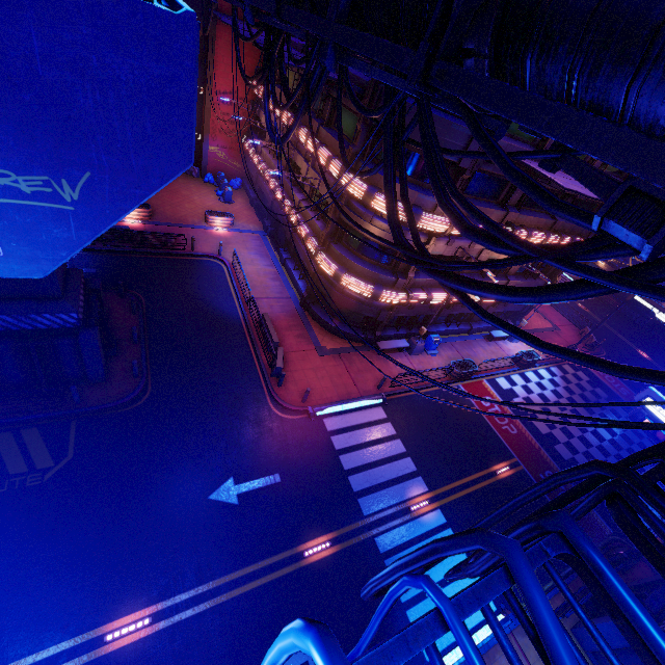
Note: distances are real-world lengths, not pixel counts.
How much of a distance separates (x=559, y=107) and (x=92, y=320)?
16.4 meters

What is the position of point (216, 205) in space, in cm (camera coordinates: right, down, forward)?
(-1048, -1151, 3008)

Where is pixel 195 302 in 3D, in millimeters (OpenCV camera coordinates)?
(-8418, -1824, 20484)

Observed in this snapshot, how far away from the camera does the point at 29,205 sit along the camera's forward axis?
736cm

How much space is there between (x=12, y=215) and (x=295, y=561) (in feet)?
44.0

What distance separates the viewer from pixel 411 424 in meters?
18.8

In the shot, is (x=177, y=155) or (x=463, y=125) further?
(x=463, y=125)

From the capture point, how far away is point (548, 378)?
87.6ft

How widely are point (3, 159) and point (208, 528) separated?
12.2 meters

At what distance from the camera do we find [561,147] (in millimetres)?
3986

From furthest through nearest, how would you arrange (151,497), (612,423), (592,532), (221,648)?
(592,532), (151,497), (221,648), (612,423)

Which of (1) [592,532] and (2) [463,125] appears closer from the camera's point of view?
(2) [463,125]

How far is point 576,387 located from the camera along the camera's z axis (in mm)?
27109

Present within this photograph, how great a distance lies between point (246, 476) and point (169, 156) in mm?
11906

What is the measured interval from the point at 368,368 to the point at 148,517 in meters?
13.3

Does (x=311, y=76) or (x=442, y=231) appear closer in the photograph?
(x=311, y=76)

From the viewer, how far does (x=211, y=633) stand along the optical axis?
1026 centimetres

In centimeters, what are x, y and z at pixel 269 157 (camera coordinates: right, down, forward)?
(-520, -1447, 2748)

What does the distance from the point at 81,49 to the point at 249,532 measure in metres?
14.3

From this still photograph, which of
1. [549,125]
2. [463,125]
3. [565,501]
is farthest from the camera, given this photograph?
[463,125]

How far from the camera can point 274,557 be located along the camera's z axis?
12195 mm

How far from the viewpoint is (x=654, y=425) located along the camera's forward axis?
104 inches

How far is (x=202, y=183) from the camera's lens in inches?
1275
